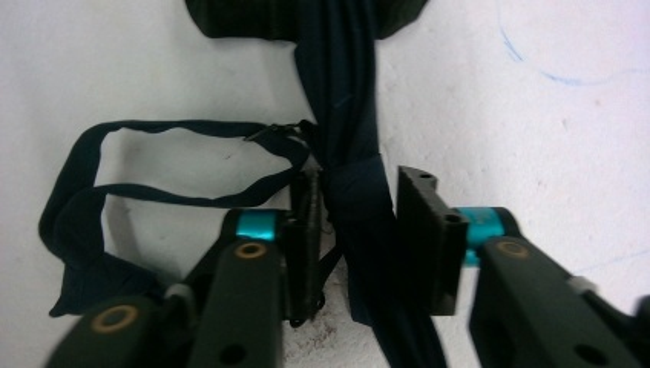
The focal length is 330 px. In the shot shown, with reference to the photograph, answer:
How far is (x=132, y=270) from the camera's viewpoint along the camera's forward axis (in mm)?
85

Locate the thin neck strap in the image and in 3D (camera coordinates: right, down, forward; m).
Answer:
[123, 187], at (-0.058, 0.001, 0.095)

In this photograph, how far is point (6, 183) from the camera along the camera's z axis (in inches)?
4.01

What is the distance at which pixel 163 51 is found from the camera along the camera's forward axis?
0.350 feet

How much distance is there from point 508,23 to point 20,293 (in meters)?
0.190

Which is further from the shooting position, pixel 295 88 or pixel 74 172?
pixel 295 88

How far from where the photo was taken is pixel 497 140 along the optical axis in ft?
0.411

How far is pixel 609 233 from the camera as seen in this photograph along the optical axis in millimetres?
134

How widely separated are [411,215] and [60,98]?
11.2 cm

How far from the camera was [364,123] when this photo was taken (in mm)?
89

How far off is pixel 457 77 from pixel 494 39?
0.021m

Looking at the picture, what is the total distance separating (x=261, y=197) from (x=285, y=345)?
53mm

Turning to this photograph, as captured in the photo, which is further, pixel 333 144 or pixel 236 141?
pixel 236 141

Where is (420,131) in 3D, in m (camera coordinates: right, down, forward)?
(0.035, -0.019, 0.121)

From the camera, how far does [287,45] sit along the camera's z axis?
11.2 centimetres

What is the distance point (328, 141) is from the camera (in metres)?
0.089

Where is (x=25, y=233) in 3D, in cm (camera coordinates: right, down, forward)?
(-9.3, 1.6, 10.3)
